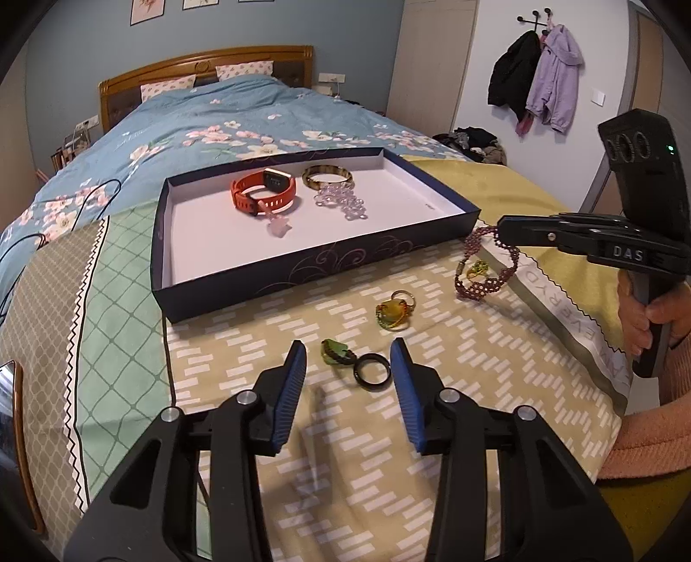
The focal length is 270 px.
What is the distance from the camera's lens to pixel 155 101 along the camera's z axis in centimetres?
111.7

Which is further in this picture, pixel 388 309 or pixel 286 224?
pixel 286 224

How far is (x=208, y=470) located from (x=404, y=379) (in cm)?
10.7

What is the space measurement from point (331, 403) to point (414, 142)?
92.9cm

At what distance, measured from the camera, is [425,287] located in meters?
0.204

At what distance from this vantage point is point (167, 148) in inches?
19.33

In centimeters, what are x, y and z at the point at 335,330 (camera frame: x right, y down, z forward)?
(-0.8, 3.3, 16.6)

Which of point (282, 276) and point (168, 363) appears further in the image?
point (282, 276)

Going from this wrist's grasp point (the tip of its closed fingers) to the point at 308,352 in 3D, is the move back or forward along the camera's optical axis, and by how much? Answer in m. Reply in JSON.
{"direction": "forward", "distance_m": 0.022}

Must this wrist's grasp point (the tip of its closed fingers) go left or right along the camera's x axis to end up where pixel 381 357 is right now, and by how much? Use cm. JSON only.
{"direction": "right", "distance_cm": 2.0}

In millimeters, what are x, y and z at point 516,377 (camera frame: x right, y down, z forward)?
(118, 69, 150)

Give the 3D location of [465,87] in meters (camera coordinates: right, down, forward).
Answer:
(0.888, -1.450, 1.489)

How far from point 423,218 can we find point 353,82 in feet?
8.179

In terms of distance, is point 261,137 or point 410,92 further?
point 410,92

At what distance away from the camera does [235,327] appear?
0.157 metres

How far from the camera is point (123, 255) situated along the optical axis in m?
0.185

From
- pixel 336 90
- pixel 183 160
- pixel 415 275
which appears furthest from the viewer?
pixel 336 90

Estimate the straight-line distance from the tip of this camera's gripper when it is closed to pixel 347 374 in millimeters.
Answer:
25

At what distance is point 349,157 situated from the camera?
0.341 m

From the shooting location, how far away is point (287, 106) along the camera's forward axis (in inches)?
43.59

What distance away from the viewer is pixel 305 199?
0.902 ft

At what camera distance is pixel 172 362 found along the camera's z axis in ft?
0.427

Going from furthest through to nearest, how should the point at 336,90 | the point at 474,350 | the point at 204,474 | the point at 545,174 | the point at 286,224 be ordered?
the point at 336,90, the point at 545,174, the point at 286,224, the point at 474,350, the point at 204,474

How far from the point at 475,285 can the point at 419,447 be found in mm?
168

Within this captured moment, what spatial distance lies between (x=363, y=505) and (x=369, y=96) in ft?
9.352

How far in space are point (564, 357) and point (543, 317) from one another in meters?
0.044

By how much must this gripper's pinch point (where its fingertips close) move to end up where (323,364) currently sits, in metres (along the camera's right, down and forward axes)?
(-0.014, 0.015, 0.017)
